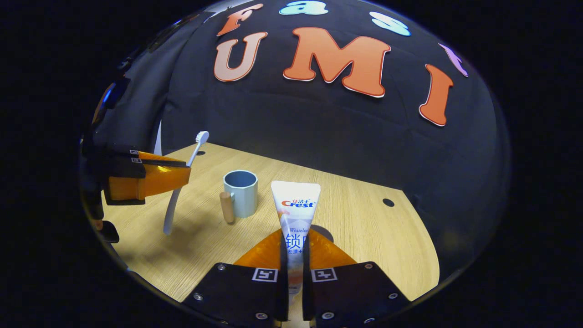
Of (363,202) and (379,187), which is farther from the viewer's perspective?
(379,187)

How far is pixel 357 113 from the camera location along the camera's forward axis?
17.14 inches

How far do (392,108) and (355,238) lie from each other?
0.471 meters

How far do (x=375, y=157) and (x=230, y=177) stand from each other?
0.506 metres

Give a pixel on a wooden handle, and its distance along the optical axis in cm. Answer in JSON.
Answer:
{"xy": [227, 207], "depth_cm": 24.4}

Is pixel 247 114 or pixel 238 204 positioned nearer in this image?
pixel 238 204

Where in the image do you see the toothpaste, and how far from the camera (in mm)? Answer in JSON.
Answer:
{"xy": [295, 205], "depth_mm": 129}

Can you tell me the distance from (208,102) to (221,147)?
0.950 feet

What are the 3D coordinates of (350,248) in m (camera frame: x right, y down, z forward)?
(0.124, 0.198, 0.255)

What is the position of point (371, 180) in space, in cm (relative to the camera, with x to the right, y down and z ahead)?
(34.2, 6.0, 56.5)

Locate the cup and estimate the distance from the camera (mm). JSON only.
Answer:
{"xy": [240, 193], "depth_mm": 276}

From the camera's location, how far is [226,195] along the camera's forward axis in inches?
9.36

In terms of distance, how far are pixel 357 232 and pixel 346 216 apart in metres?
0.068

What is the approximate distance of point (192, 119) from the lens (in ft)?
2.101

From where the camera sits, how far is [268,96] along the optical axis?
49.6 cm

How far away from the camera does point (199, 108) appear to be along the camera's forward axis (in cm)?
61.4

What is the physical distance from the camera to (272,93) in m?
0.484

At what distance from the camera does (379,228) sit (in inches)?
12.41

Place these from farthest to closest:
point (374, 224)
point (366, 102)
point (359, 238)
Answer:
point (366, 102) > point (374, 224) > point (359, 238)

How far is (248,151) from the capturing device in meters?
0.670
